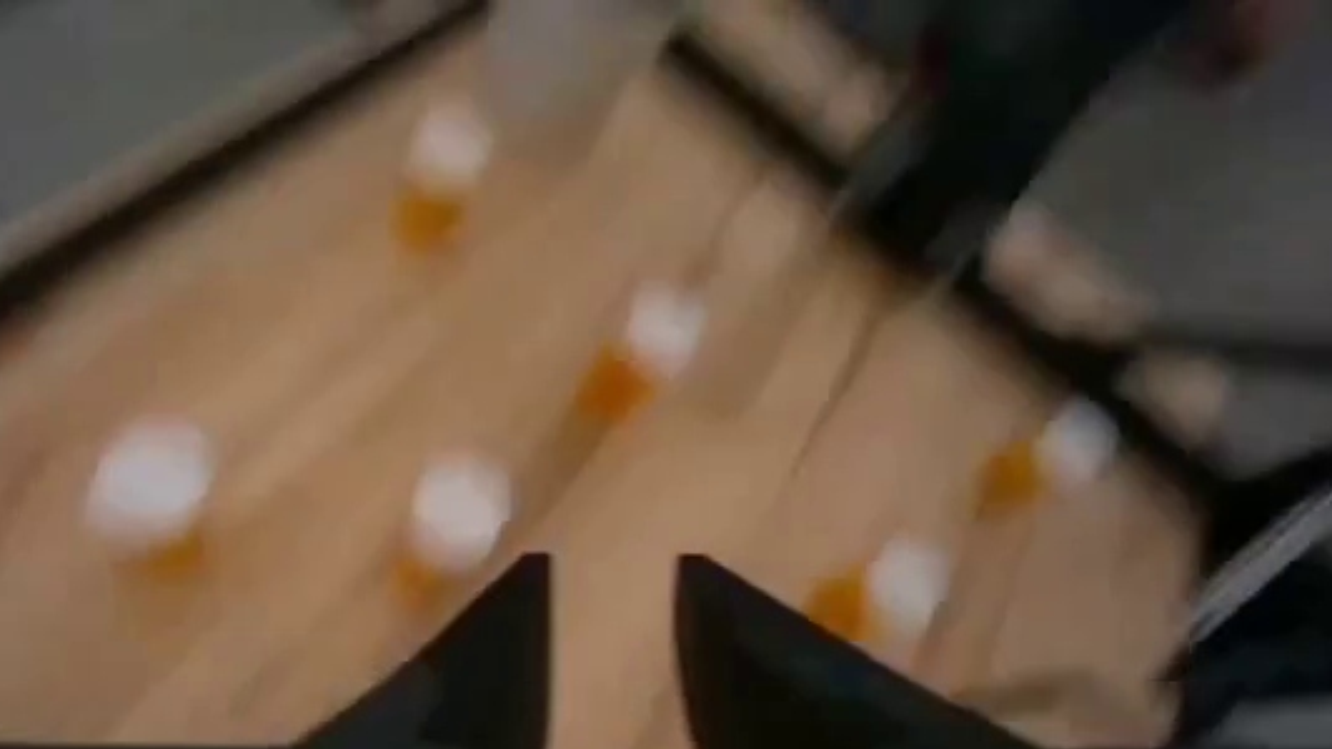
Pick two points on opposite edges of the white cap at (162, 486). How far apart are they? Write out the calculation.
Actual span ≈ 4.5 cm
Opposite edges: (97, 465), (207, 501)
Span in pixels = √((207 - 97)² + (501 - 465)²) = 116 px
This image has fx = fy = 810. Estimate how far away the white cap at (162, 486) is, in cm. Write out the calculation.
Depth = focal length · actual span / span in pixels = 810 · 4.5 / 116 = 31.4 cm
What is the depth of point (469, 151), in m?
0.469
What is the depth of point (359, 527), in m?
0.424
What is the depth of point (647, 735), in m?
0.433
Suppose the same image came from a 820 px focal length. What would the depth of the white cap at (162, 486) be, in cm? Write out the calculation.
Depth = focal length · actual span / span in pixels = 820 · 4.5 / 116 = 31.8 cm
